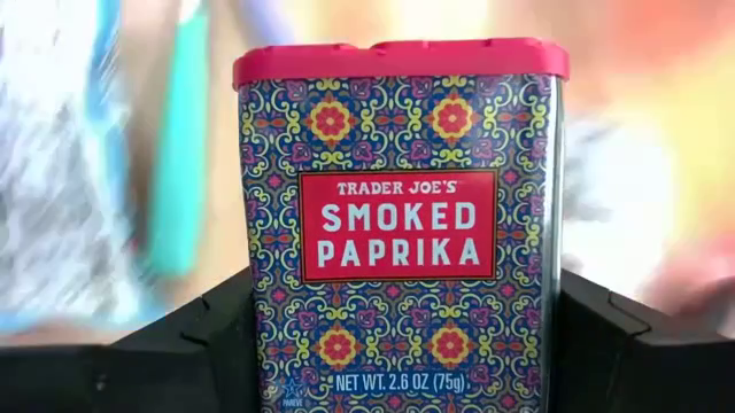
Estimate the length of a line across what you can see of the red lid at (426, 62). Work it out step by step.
Actual size ~ 6.2 cm
Opposite edges: (234, 69), (569, 57)
Size in pixels = sqrt((569 - 234)**2 + (69 - 57)**2) = 335 px
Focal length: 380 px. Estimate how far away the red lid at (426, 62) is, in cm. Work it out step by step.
Depth = focal length * actual size / size in pixels = 380 * 6.2 / 335 = 7.0 cm
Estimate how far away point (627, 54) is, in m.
0.23
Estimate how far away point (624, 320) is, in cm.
6.4
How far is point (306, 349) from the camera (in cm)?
7.3
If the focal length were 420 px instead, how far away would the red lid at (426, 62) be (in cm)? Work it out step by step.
Depth = focal length * actual size / size in pixels = 420 * 6.2 / 335 = 7.8 cm
